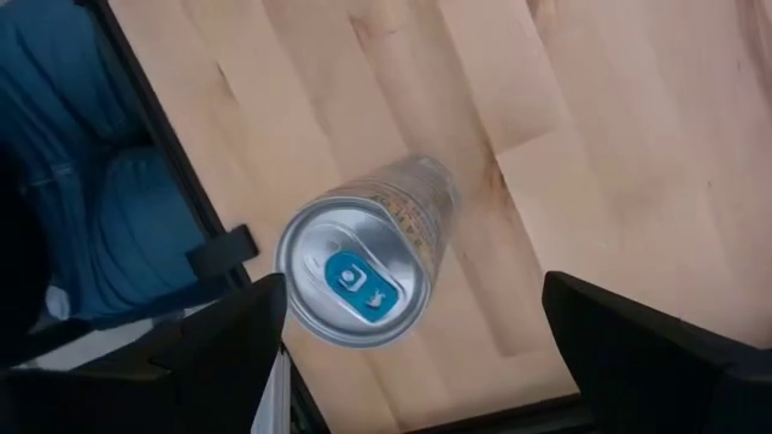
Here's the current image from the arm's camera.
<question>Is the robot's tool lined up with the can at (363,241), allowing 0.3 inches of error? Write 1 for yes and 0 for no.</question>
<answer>0</answer>
